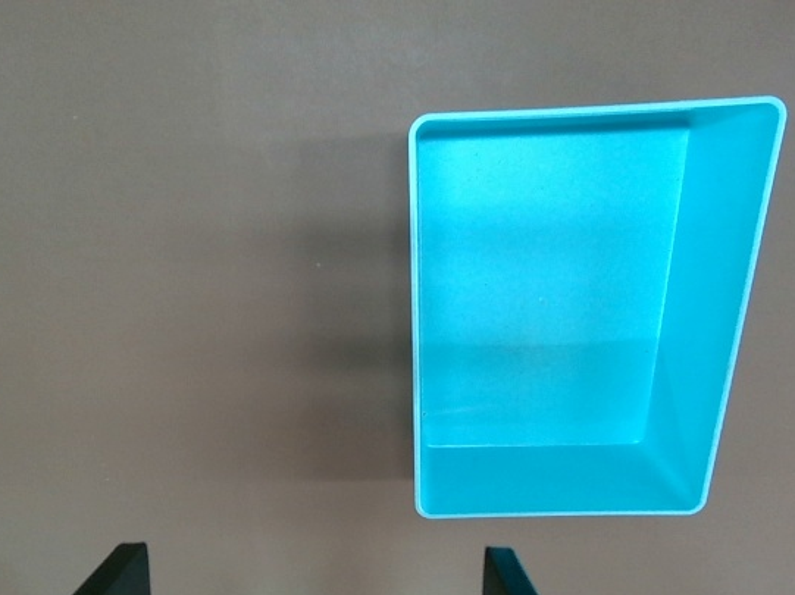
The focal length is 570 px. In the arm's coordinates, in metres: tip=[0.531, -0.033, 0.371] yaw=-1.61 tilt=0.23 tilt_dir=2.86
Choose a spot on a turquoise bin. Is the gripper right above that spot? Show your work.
Turquoise bin: pixel (714, 323)
Going straight down, the gripper lands at: (366, 282)
Offset right in the picture: about 0.274 m
Offset up in the picture: about -0.016 m
Picture right, in the arm's axes = (cos(yaw), sin(yaw)) = (cos(-1.61), sin(-1.61)) = (-0.039, -0.999)
Picture up, in the arm's axes = (-sin(yaw), cos(yaw)) = (0.999, -0.039)
Move = offset right * picture right + offset up * picture up = 0.274 * (-0.039, -0.999) + (-0.016) * (0.999, -0.039) = (-0.027, -0.273) m
Goal = tip + move = (0.531, -0.033) + (-0.027, -0.273) = (0.504, -0.306) m
Length of the move = sqrt((-0.027)^2 + (-0.273)^2) = 0.274 m
Lined up (within 0.02 m)? 0.274 >= 0.02, so no
